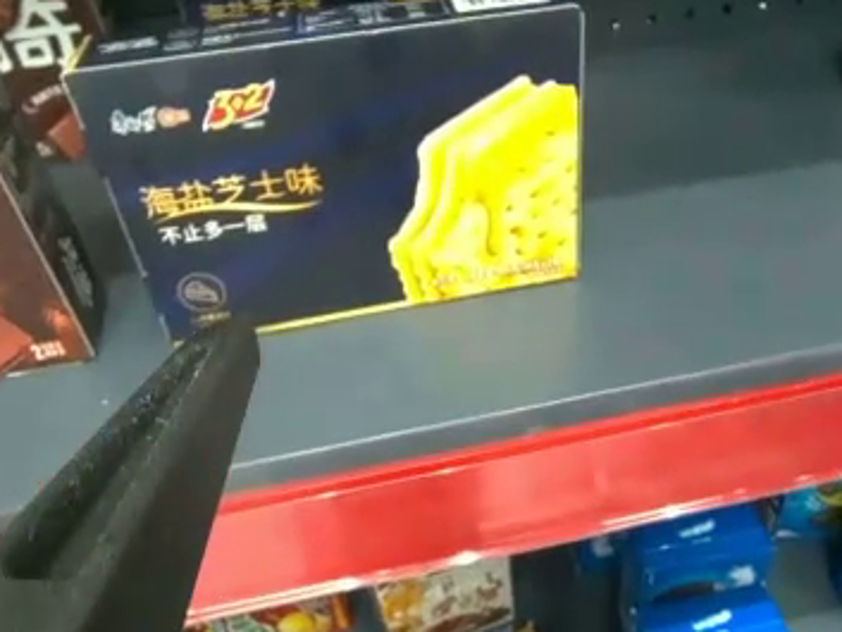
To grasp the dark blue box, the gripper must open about 10cm.
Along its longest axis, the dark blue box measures 16cm.
